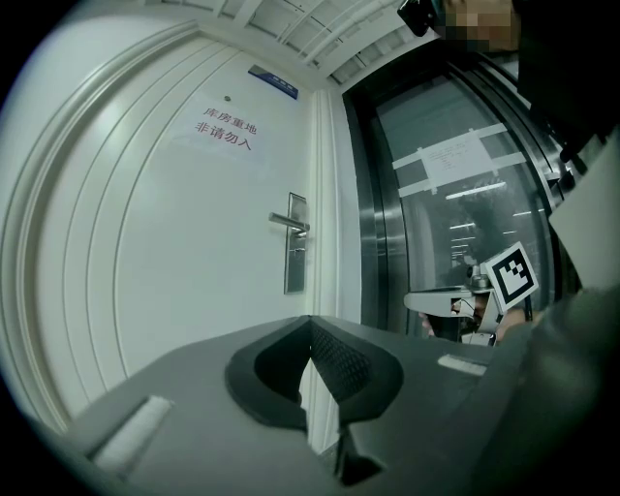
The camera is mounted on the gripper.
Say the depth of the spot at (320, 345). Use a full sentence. The photo places the spot at (320, 345) at a depth of 0.089 m.
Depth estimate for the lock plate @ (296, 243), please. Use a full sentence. Measured from the camera, the lock plate @ (296, 243) is 0.463 m away.
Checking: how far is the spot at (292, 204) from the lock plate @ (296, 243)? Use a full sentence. Between the spot at (292, 204) and the lock plate @ (296, 243), the distance is 0.132 m.
